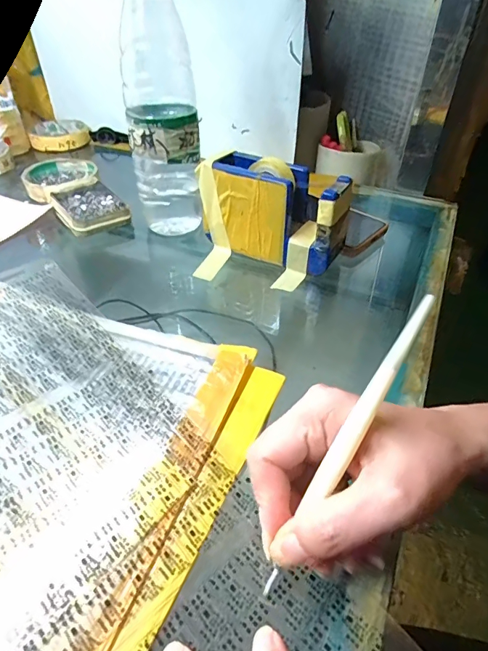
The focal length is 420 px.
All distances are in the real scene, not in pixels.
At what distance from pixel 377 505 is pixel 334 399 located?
48 millimetres

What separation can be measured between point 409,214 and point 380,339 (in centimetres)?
16.4

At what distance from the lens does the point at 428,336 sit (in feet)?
1.08

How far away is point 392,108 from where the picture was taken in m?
0.56

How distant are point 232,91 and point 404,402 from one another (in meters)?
0.45

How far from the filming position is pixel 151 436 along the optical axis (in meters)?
0.25

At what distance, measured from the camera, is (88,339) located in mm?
311

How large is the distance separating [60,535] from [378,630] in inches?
5.95

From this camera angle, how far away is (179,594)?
19.3cm

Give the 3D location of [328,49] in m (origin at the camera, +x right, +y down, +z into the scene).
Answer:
(0.116, -0.376, 0.563)

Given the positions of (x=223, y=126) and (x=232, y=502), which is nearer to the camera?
(x=232, y=502)

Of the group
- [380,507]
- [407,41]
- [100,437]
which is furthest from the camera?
[407,41]

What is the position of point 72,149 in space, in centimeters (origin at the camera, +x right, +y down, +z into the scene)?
(-25.7, -26.6, 64.4)

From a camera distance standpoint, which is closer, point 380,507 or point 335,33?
point 380,507

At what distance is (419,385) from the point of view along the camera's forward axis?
28.9 cm

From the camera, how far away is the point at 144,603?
189 millimetres

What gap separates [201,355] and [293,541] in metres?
0.15

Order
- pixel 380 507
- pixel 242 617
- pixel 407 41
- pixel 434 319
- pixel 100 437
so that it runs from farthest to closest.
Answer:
pixel 407 41
pixel 434 319
pixel 100 437
pixel 242 617
pixel 380 507

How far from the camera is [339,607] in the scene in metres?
0.19

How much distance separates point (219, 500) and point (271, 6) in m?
0.48

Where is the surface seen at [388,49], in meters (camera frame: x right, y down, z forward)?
(0.185, -0.352, 0.521)

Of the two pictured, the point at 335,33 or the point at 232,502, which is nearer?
the point at 232,502

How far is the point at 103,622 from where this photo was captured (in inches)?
7.22
